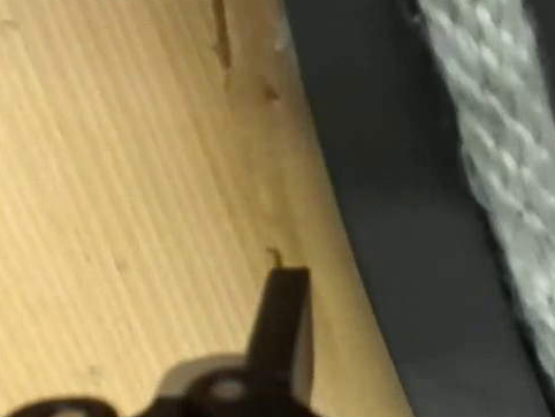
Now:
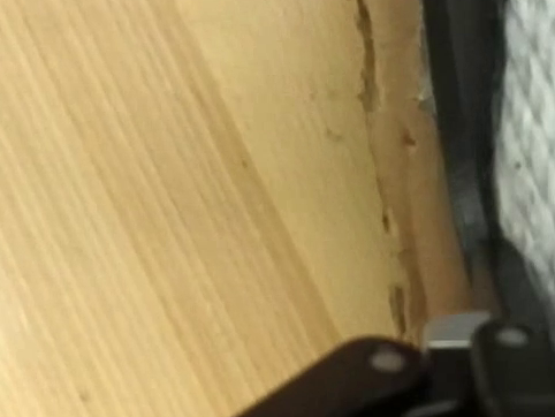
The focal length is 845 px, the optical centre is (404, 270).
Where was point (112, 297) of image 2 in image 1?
[155, 159]
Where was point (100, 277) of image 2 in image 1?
[143, 134]
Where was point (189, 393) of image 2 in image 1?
[235, 274]
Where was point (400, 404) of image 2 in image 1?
on the gripper
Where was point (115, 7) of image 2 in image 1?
out of view
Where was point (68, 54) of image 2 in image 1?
out of view
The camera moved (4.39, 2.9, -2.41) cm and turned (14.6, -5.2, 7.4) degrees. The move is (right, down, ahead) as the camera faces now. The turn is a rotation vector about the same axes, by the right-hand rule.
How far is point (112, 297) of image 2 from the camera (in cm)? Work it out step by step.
Match in image 1: (155, 159)
Lens distortion: small
Without the rotation = (155, 159) rotated by (-14.6, 5.2, -7.4) degrees = (238, 403)
Disparity in x = 238 − 112 = 126 px
Pixels from centre = 238 − 404 = -166 px
Depth = (focal length × move right − pixels from centre × move ahead) ÷ disparity = (845 × 4.39 − (-166) × (-2.41)) ÷ 126 = (3709.55 − 400.06) ÷ 126 = 3309.49 ÷ 126 = 26.3 cm
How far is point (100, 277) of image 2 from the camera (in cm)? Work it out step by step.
Match in image 1: (143, 134)
Lens distortion: small
Without the rotation = (143, 134) rotated by (-14.6, 5.2, -7.4) degrees = (225, 380)
Disparity in x = 225 − 100 = 125 px
Pixels from centre = 225 − 404 = -179 px
Depth = (focal length × move right − pixels from centre × move ahead) ÷ disparity = (845 × 4.39 − (-179) × (-2.41)) ÷ 125 = (3709.55 − 431.39) ÷ 125 = 3278.16 ÷ 125 = 26.2 cm
